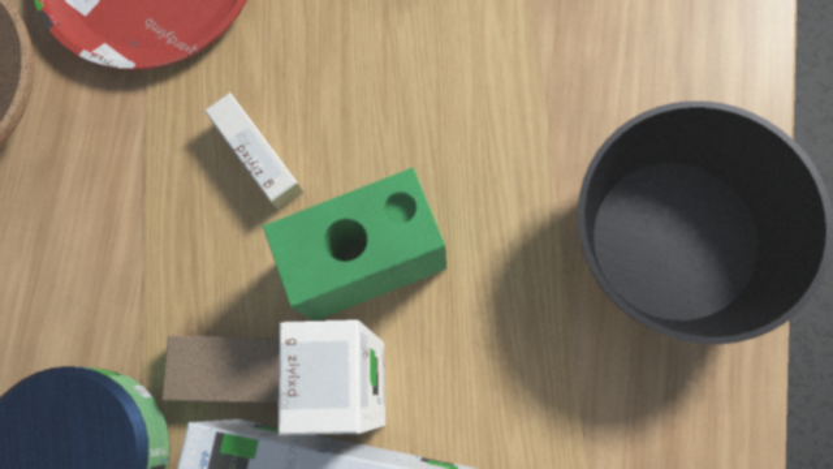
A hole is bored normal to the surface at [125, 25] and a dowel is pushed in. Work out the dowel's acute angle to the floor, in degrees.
90 deg.
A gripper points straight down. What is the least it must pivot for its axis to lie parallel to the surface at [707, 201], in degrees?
90 deg.
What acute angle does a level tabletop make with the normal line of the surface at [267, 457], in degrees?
90 deg.
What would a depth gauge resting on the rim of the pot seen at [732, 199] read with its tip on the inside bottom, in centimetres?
4.6cm.
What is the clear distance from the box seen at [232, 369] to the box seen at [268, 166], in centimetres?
6.9cm.
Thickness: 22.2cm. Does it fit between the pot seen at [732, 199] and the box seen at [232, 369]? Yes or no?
No.
